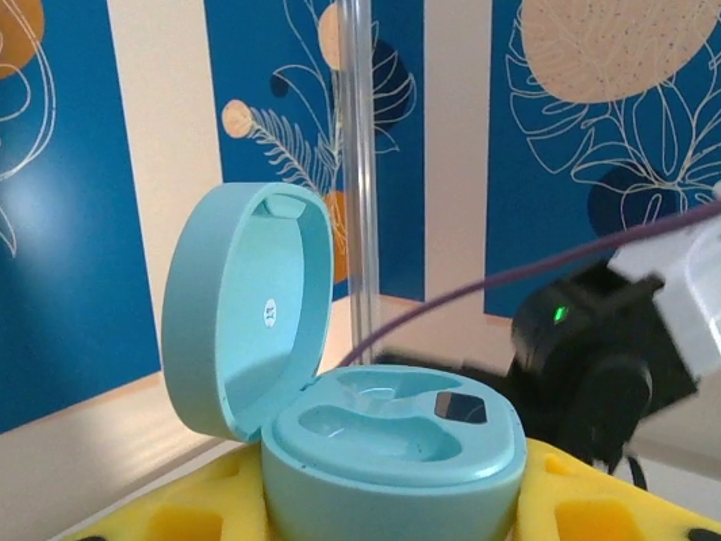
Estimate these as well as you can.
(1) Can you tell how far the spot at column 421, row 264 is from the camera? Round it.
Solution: Its depth is about 91 centimetres.
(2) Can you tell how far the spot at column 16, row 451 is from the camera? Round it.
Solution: Its depth is about 57 centimetres.
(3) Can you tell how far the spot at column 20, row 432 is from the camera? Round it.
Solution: Its depth is about 57 centimetres.
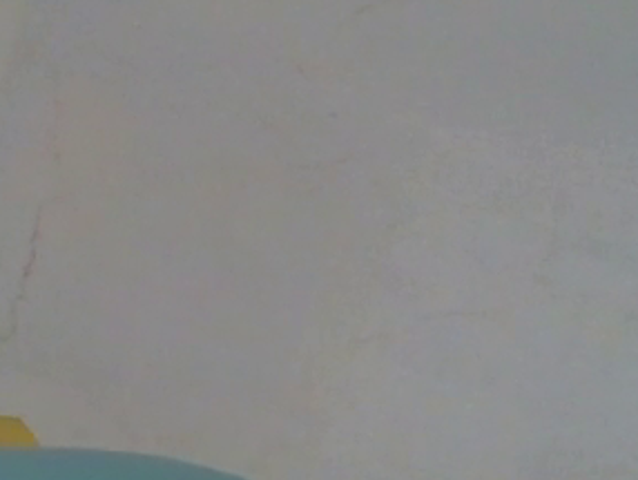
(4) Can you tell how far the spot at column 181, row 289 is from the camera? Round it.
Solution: Its depth is about 45 centimetres.
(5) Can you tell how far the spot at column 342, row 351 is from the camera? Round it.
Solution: Its depth is about 40 centimetres.
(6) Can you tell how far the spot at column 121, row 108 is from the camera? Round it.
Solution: Its depth is about 50 centimetres.
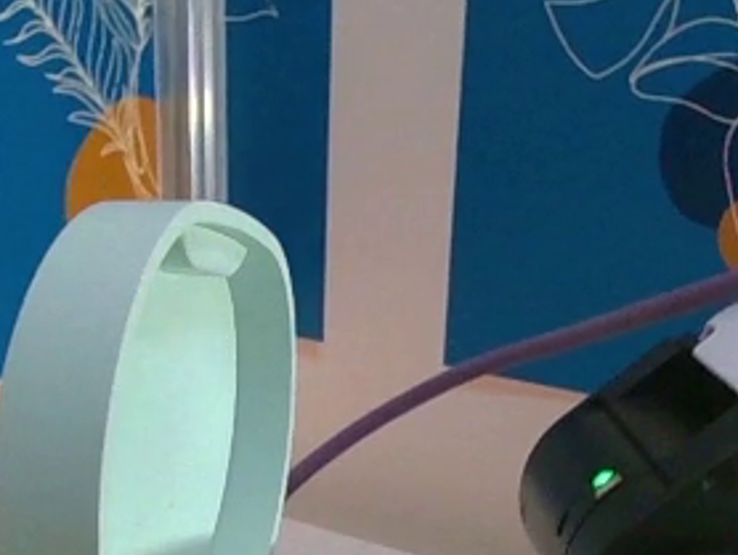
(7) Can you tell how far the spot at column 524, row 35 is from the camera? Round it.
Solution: Its depth is about 75 centimetres.
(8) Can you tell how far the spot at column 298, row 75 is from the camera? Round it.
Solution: Its depth is about 84 centimetres.
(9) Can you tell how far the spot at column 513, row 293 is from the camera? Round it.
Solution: Its depth is about 78 centimetres.
